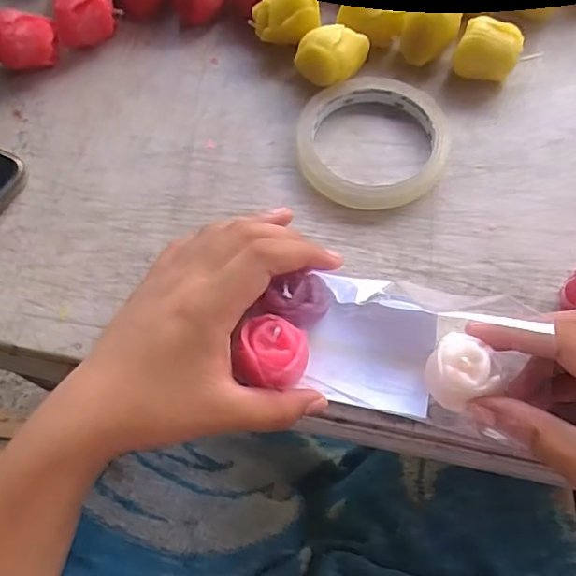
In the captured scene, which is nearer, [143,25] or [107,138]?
[107,138]

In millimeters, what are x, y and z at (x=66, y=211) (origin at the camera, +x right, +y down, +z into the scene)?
(-136, -47, 345)

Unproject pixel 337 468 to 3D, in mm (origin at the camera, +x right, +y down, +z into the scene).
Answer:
(49, 180, 560)

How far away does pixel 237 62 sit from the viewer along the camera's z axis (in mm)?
389

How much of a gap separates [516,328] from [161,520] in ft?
0.78

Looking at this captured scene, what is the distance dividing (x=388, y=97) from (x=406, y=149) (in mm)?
39

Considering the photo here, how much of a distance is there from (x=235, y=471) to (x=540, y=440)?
20.6 cm

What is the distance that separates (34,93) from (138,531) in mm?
298

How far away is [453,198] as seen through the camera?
0.34 metres

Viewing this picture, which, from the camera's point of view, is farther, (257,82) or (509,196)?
(257,82)

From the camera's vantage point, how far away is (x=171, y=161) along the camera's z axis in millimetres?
357

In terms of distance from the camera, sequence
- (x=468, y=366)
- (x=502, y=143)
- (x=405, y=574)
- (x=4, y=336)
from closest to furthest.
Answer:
(x=468, y=366) < (x=4, y=336) < (x=502, y=143) < (x=405, y=574)

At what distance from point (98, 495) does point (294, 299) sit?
0.591 feet

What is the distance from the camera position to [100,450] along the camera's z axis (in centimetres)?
24.8

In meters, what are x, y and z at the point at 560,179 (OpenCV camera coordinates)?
(0.165, -0.066, 0.340)

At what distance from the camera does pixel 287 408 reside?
27.1 centimetres

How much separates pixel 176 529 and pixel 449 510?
211 mm

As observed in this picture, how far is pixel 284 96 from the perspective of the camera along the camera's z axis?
373 mm

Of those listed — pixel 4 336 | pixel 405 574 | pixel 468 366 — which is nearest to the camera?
pixel 468 366

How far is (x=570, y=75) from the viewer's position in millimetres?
376

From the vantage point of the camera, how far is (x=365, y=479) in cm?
50.1

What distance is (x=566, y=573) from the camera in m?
0.40

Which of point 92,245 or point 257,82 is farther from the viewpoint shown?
point 257,82
